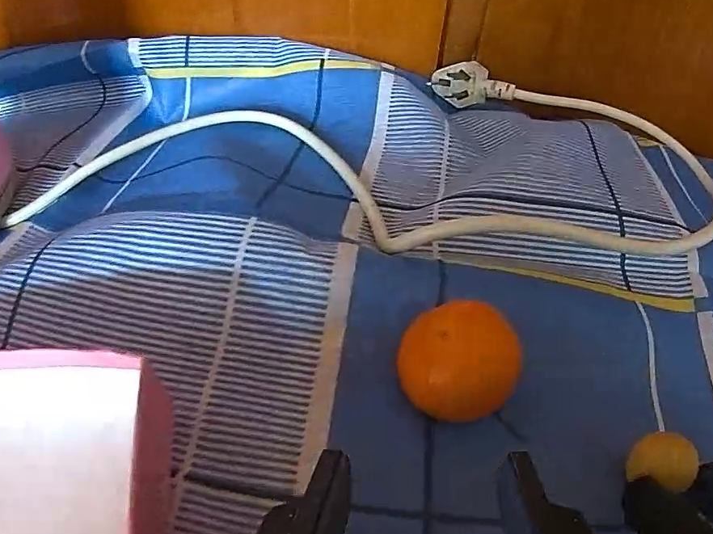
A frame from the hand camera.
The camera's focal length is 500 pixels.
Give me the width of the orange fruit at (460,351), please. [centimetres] ~4.0 centimetres.
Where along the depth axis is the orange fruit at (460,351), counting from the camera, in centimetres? ~15.4 centimetres.
